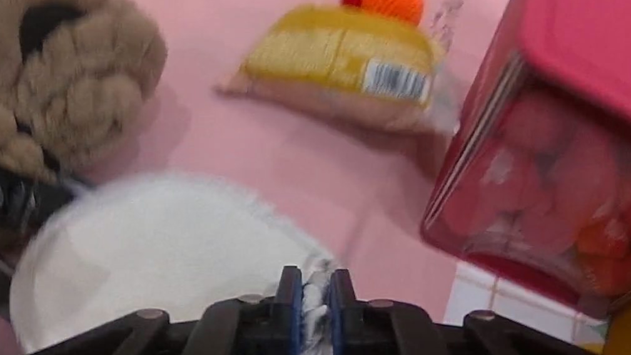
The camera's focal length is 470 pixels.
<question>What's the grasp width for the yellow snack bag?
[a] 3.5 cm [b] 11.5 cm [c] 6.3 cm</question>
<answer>c</answer>
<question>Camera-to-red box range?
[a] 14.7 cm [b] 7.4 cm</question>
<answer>a</answer>
